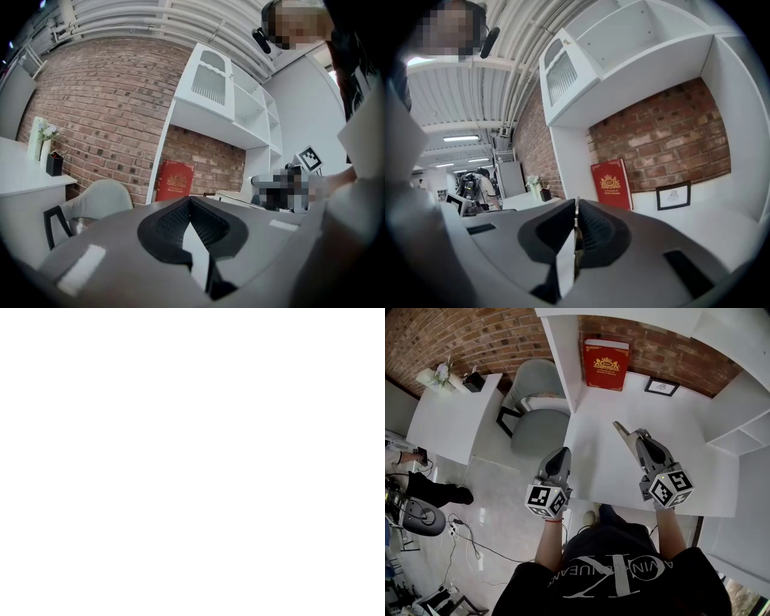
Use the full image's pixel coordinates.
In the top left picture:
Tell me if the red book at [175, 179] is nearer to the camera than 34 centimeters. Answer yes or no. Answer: No
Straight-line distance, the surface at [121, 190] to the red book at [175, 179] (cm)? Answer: It's about 35.1 centimeters.
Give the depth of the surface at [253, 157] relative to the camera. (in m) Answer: Maybe 0.679 meters.
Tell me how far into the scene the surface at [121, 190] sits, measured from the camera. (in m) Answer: 0.450 meters or so.
